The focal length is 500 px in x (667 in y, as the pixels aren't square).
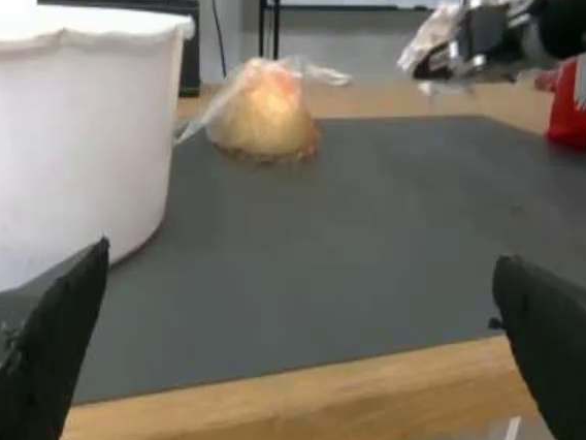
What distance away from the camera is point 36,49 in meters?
0.208

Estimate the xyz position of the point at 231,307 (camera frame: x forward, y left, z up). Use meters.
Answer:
(0.257, 0.032, -0.034)

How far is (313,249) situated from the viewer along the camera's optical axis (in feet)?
1.044

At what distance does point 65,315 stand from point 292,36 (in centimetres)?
313.9

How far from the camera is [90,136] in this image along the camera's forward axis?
0.782ft

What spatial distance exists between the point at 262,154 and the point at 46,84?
24.8 cm

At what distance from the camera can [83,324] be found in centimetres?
11.2

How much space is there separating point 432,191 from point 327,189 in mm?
90

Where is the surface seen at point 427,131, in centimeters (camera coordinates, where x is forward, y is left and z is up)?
(60.1, -15.5, 7.6)

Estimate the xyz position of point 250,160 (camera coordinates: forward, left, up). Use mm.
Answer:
(460, 40, 40)

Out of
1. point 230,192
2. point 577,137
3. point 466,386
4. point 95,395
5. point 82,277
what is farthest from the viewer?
point 577,137

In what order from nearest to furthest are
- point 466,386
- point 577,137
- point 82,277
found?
point 82,277
point 466,386
point 577,137

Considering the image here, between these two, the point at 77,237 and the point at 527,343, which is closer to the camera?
the point at 527,343

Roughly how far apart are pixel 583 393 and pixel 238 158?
382 millimetres

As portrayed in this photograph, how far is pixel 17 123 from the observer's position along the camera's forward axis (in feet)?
0.706

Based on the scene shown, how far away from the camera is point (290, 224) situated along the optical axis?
13.74 inches

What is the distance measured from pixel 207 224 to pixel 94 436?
0.544 feet

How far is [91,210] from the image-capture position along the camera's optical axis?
254 millimetres

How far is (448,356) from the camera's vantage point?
0.800ft

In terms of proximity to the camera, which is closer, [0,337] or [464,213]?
[0,337]

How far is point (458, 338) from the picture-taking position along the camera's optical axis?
25.3cm

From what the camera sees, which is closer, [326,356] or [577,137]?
[326,356]

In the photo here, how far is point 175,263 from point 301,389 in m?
0.108
